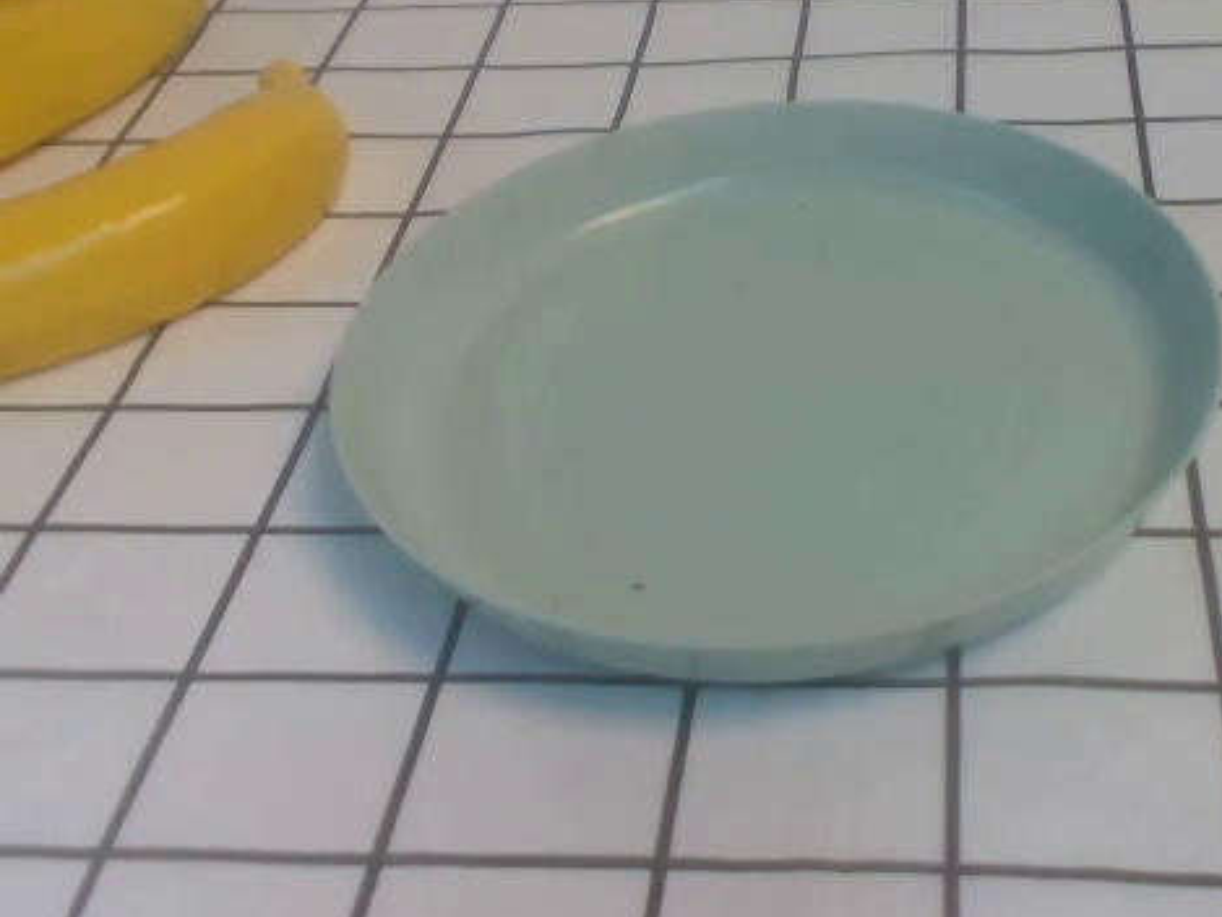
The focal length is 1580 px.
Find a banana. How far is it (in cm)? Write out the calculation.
Location: (118, 248)
Edge pixels: (126, 160), (199, 303)
Apparent size = √((199 − 126)² + (303 − 160)²) = 161 px
Real size ≈ 3.9 cm
Distance from the camera = focal length × real size ÷ apparent size = 1580 × 3.9 ÷ 161 = 38.3 cm
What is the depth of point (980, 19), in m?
0.513
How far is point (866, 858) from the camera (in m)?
0.278
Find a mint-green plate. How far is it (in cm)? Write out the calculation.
Location: (772, 392)
Edge pixels: (332, 393), (1215, 393)
Apparent size = 1215 − 332 = 883 px
Real size ≈ 19.5 cm
Distance from the camera = focal length × real size ÷ apparent size = 1580 × 19.5 ÷ 883 = 34.9 cm
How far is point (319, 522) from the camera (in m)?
0.353
